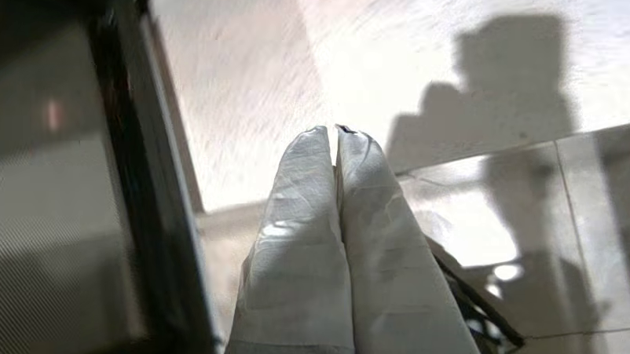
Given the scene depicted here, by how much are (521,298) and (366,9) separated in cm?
24.6

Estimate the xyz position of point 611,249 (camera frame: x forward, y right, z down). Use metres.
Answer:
(0.350, 0.198, 0.048)

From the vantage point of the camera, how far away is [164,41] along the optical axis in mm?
457

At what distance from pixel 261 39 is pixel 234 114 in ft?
0.223

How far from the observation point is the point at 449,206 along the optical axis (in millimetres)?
384

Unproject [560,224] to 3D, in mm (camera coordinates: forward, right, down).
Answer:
(360, 169, 33)

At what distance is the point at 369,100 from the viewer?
397 mm

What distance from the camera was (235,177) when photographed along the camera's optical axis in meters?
0.437

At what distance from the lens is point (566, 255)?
36.0cm

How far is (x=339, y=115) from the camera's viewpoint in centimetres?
40.8

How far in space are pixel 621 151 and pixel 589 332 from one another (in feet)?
0.412

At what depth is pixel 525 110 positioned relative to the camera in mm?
360

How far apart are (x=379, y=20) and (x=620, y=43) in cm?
16.3

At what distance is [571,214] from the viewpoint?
357mm

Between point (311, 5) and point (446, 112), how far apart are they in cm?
14.1

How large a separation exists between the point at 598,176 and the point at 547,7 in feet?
0.395

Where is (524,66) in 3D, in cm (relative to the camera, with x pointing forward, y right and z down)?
(36.1, 14.5, -7.7)

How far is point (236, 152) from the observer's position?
0.436m
